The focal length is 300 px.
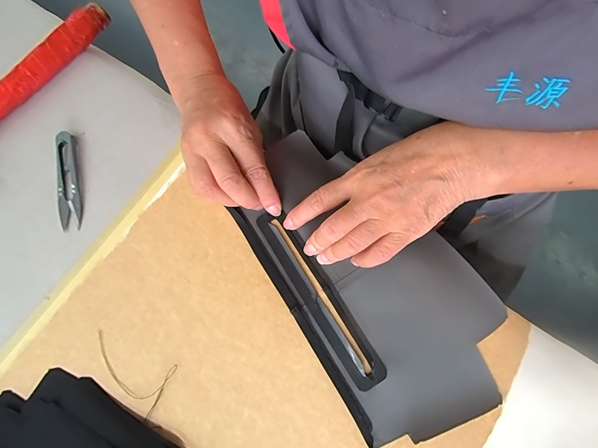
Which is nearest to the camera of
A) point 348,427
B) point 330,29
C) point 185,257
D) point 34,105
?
point 330,29

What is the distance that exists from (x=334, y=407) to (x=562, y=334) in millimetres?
1958

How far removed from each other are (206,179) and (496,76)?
21.4 centimetres

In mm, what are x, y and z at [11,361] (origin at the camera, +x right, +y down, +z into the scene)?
(-255, 122, 264)

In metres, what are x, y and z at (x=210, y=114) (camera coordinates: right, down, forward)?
(-0.073, -0.091, 0.245)

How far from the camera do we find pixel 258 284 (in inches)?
10.93

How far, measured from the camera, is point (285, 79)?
1.342ft

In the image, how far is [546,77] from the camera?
16.6 centimetres

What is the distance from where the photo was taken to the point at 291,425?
9.78 inches

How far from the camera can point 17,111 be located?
0.32 meters

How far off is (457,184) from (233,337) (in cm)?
22.3

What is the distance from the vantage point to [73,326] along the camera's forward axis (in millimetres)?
271

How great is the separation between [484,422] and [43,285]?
1.327 feet

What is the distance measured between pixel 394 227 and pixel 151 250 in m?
0.22

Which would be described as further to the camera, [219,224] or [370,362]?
[219,224]

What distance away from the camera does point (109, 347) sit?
10.47 inches

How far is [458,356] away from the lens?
0.828 ft

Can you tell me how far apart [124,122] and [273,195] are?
191 mm

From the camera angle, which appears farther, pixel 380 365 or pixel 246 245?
pixel 246 245

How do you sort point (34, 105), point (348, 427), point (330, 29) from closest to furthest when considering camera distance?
1. point (330, 29)
2. point (348, 427)
3. point (34, 105)

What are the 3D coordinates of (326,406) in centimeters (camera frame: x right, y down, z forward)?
(2.3, 15.4, 25.1)

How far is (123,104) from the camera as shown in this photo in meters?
0.33
